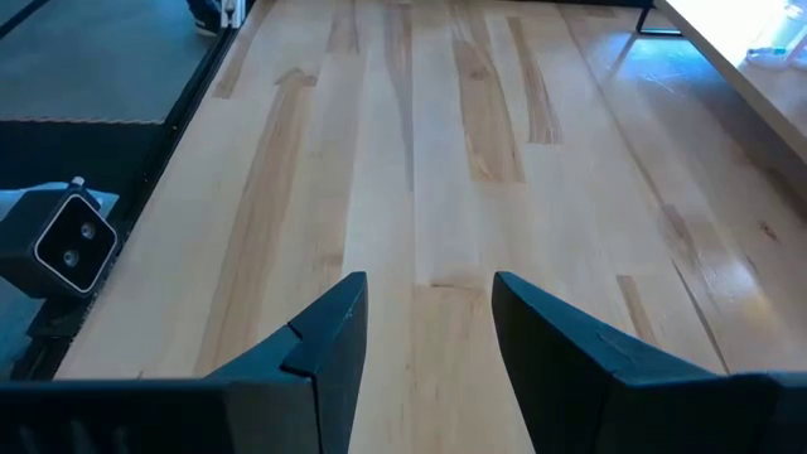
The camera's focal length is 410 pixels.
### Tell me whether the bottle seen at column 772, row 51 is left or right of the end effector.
right

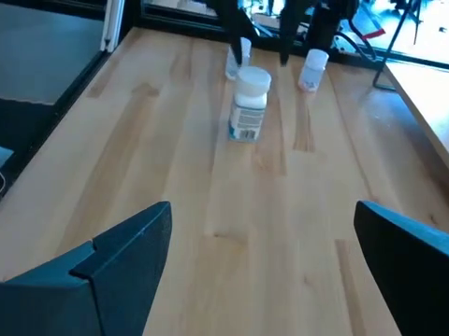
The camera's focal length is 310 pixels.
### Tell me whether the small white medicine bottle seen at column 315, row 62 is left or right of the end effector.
right

